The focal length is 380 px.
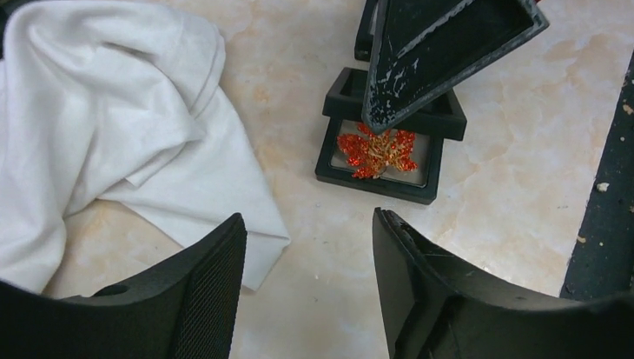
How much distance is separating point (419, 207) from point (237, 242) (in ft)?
0.409

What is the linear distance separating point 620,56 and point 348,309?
25.5cm

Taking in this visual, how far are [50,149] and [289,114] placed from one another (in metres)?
0.135

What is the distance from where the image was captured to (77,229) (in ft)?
0.708

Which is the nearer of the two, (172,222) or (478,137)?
(172,222)

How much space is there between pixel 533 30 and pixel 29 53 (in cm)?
22.7

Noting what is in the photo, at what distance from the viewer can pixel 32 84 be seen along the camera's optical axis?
184 millimetres

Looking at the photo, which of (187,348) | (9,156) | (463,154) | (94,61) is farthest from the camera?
(463,154)

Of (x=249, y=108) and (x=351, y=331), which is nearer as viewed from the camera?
(x=351, y=331)

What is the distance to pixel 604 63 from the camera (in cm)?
25.7

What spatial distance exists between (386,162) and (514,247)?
0.272 feet

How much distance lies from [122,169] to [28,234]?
0.053 metres

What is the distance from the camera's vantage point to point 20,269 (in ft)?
0.595

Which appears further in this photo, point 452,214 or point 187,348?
point 452,214

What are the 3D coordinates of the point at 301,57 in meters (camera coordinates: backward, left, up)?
(-0.267, 0.011, 0.087)

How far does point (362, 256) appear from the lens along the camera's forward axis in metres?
0.205

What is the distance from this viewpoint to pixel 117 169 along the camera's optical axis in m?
0.206

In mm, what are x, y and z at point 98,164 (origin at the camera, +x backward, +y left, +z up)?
(-212, 125, 8)

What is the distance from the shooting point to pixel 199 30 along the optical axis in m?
0.225

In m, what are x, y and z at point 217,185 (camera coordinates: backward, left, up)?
(-0.210, 0.056, -0.003)

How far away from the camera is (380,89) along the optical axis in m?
0.168

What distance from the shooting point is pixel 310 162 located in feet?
0.757

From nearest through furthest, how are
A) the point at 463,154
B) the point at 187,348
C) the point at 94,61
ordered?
1. the point at 187,348
2. the point at 94,61
3. the point at 463,154
